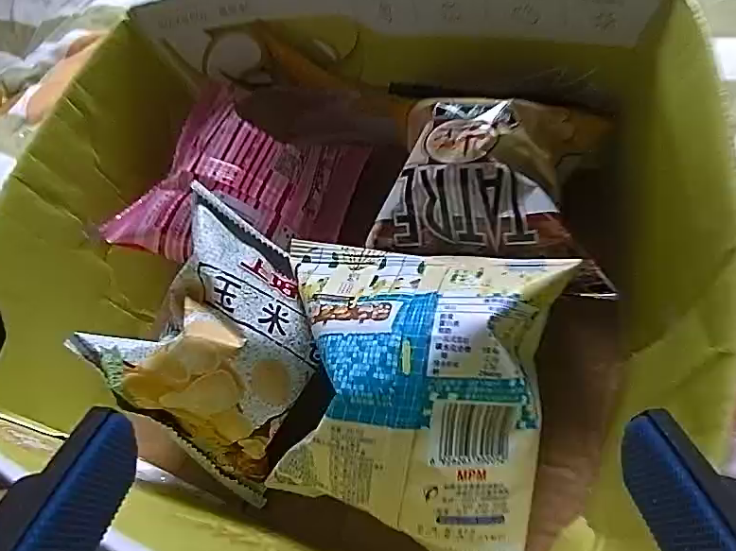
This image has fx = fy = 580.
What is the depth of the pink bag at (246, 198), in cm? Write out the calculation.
Physical size ≈ 9.6 cm
Edge pixels: (171, 165), (336, 237)
Apparent size = √((336 - 171)² + (237 - 165)²) = 180 px
Distance from the camera = focal length × physical size / apparent size = 580 × 9.6 / 180 = 30.9 cm
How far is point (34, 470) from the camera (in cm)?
17.9
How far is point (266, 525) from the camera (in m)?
0.258
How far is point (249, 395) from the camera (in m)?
0.225
